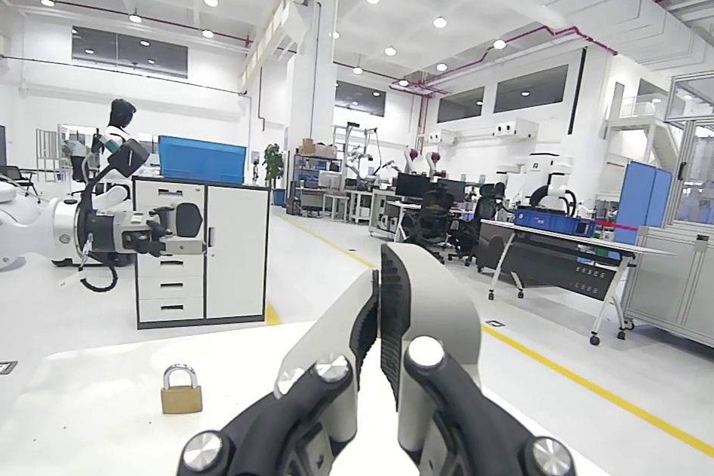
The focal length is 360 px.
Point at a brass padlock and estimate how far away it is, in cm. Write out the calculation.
Location: (178, 398)
Endpoints: (162, 389), (200, 389)
Size in pixels = 200 - 162 = 38 px
True size: about 4.6 cm
Distance = focal length * true size / size in pixels = 360 * 4.6 / 38 = 43.6 cm
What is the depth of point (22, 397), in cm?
44.0
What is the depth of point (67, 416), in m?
0.41
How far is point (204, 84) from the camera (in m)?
7.08
